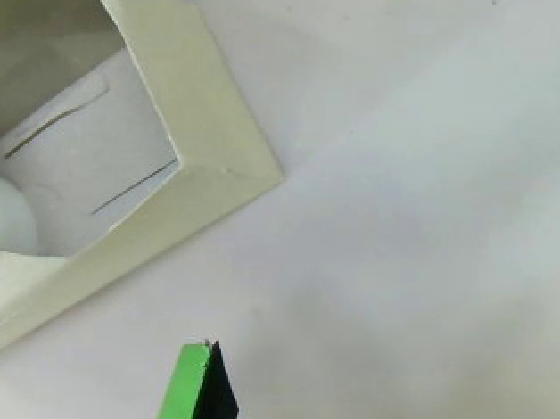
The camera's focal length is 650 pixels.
1. the depth at the brown cardboard carrier @ (38, 161)? Roughly is fine.
approx. 281 millimetres
2. Please tell me the depth of the spot at pixel (82, 293) as seen from the camera. Roughly is fine.
approx. 248 millimetres
3. Are the camera and the spot at pixel (361, 191) separated by more than 400 millimetres?
no
4. I'm trying to figure out if the spot at pixel (537, 279) or the spot at pixel (115, 154) is closer to the camera. Which?
the spot at pixel (537, 279)
5. How far is the spot at pixel (359, 40) from where the picture was taken? Roughly is fine.
approx. 242 millimetres
